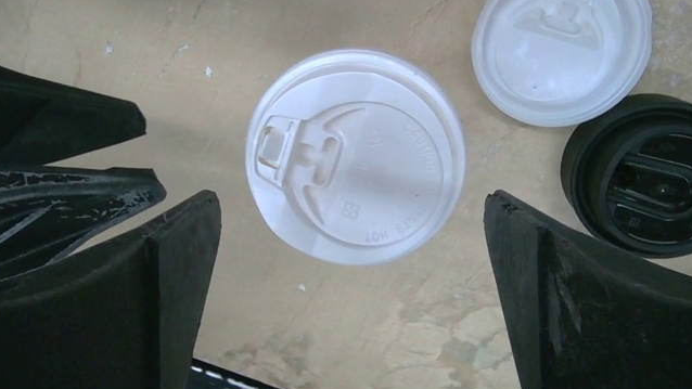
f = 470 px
If the black lid at [658, 173] were nudged toward the picture's centre line, which way would it travel, left or right?
a: right
b: left
Answer:
b
If you counted objects on each side of the photo's vertical midline, which side's count, left or right, would leave out the black lid at [658, 173]?
a: left
b: right
Answer:
a
If I draw an arrow from the gripper to the loose white lid at [560, 38], does it point right or left?
a: left
b: right
Answer:
b
